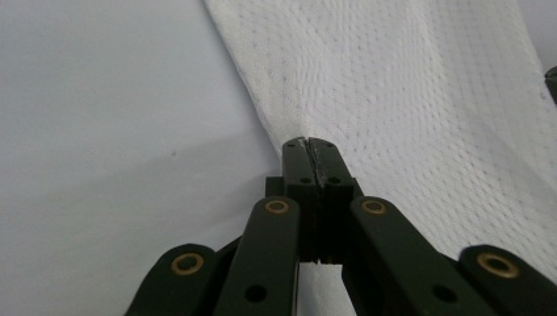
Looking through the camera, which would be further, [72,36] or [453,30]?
[453,30]

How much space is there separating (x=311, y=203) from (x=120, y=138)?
0.241 feet

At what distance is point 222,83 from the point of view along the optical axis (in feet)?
0.410

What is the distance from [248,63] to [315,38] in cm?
5.2

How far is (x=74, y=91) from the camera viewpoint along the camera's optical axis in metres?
0.102

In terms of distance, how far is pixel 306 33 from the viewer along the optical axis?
0.146 metres

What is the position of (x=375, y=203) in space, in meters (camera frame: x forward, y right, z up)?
(0.076, 0.026, -0.012)

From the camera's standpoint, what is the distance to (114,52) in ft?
0.365

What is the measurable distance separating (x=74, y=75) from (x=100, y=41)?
0.018 m

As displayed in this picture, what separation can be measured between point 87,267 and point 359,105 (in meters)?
0.137

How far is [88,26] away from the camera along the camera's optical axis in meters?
0.110

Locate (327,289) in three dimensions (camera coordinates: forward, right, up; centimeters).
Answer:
(10.3, 1.8, -4.7)

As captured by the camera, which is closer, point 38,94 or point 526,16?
point 38,94

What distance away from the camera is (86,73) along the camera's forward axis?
105mm

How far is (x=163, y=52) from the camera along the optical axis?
119 millimetres

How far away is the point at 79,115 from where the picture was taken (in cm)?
10.1

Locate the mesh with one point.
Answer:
[396, 99]

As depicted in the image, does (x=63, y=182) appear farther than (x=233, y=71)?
No
